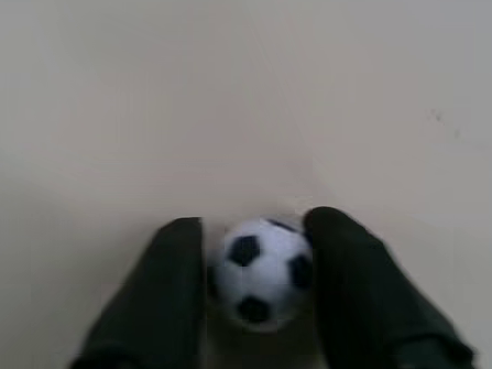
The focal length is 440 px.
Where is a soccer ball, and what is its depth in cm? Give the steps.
Location: (260, 275)
Edge pixels: (235, 323), (284, 225)
Apparent span = √((284 − 235)² + (323 − 225)²) = 110 px
Physical span ≈ 2.1 cm
Depth = focal length × physical span / apparent span = 440 × 2.1 / 110 = 8.4 cm
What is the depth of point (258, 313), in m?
0.080
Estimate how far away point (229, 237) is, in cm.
8.6
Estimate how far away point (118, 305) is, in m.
0.065
